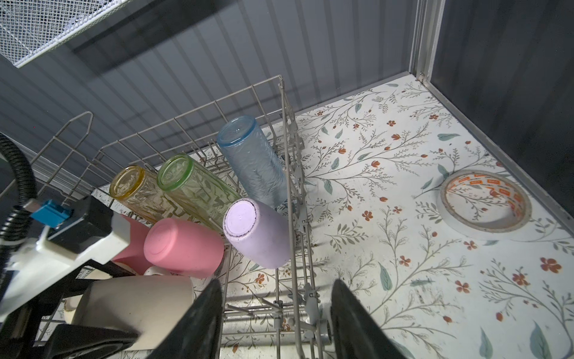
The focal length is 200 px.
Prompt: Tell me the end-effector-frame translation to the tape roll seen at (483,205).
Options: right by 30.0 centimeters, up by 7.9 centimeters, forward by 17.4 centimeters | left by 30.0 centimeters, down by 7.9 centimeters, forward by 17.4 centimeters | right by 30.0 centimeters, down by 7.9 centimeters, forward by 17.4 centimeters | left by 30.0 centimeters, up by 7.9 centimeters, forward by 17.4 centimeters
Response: right by 30.0 centimeters, down by 7.9 centimeters, forward by 17.4 centimeters

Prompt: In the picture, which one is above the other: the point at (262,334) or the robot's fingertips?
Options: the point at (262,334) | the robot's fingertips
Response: the robot's fingertips

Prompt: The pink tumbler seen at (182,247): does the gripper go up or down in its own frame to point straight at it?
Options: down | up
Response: down

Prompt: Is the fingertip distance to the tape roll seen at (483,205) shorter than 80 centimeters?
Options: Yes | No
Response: Yes

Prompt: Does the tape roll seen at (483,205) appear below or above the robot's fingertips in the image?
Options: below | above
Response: above

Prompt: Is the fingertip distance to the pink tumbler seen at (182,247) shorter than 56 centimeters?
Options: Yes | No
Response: Yes

